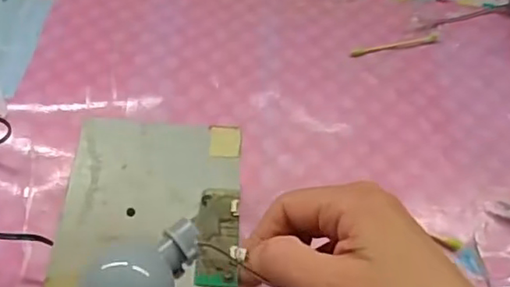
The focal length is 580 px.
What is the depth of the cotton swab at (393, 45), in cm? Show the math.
Endpoints: (348, 55), (438, 37)
Physical size ≈ 7.1 cm
Size in the image = √((438 − 348)² + (55 − 37)²) = 92 px
Depth = focal length × physical size ÷ size in the image = 580 × 7.1 ÷ 92 = 44.8 cm
